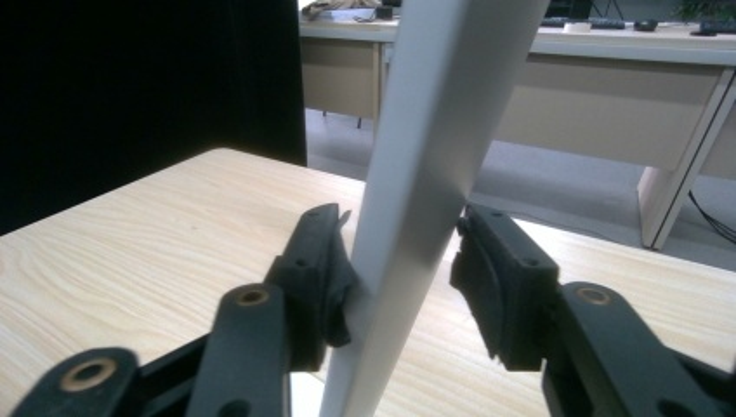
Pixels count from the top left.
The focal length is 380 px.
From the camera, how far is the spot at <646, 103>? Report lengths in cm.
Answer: 126.1 centimetres.
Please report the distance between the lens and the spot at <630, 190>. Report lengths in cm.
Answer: 188.6 centimetres.
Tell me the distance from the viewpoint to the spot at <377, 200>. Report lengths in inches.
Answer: 2.7 inches.
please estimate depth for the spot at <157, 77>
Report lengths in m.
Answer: 1.013 metres.
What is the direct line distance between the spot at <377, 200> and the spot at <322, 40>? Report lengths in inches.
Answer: 72.1 inches.
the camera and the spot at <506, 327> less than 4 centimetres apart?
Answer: Nope.
